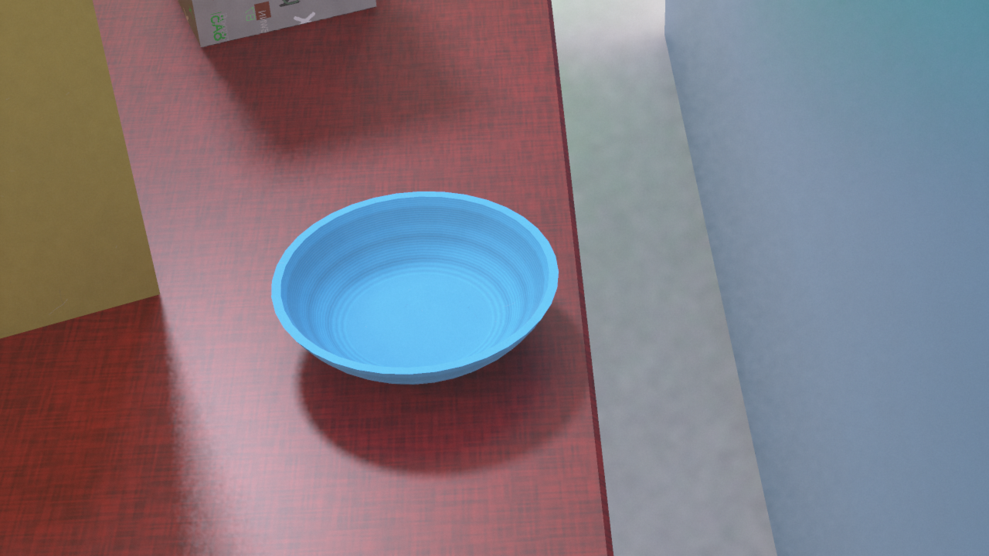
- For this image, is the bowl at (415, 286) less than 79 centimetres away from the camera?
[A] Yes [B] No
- A
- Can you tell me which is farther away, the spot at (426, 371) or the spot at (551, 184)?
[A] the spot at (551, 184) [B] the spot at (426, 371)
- A
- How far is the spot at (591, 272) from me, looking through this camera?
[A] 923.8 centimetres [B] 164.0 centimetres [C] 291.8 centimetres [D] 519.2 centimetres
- B
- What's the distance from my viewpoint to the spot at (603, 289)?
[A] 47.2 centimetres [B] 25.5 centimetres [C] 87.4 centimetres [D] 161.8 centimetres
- D
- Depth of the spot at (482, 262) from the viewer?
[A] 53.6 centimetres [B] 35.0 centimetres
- A
